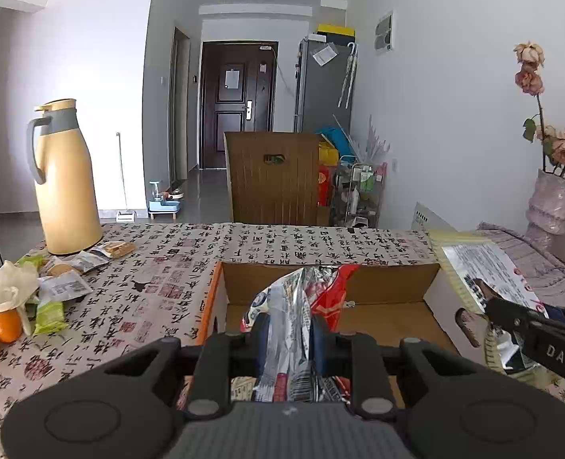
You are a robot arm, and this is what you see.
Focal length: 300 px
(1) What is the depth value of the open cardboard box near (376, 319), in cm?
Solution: That's 38.8cm.
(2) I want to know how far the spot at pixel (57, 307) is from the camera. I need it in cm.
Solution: Approximately 32.2cm.
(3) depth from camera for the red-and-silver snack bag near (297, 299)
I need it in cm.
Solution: It's roughly 14.3cm from the lens.
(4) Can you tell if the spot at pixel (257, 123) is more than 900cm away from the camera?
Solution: no
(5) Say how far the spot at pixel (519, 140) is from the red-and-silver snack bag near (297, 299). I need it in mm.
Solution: About 1092mm.
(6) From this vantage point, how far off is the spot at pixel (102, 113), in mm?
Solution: Around 2253mm.
